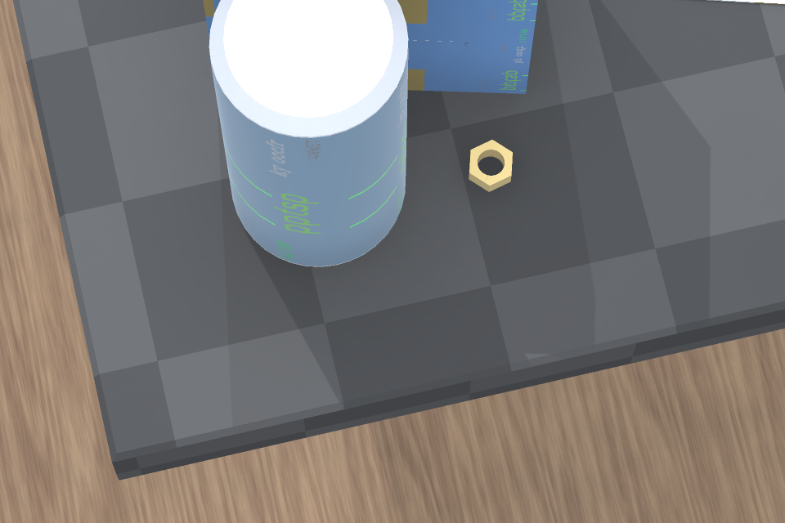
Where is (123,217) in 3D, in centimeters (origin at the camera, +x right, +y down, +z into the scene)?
(-8.2, -1.3, 95.3)

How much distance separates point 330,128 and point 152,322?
14.4cm

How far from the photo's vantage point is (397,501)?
1.876 meters

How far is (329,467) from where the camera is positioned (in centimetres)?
188.2

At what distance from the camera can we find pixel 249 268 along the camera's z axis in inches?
37.34

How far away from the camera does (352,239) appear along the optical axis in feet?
3.029

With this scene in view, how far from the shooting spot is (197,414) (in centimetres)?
93.6

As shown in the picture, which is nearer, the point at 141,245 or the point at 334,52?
the point at 334,52

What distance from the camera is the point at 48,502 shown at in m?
1.875

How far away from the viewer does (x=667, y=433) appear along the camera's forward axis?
1888mm

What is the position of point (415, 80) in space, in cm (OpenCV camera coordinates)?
(0.7, -5.5, 95.4)

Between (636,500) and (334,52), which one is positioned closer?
(334,52)

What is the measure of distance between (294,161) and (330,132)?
0.024m

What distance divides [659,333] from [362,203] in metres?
0.109

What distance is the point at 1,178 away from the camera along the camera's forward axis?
193.1 cm

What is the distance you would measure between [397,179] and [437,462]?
0.984 meters

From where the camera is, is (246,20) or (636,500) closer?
(246,20)
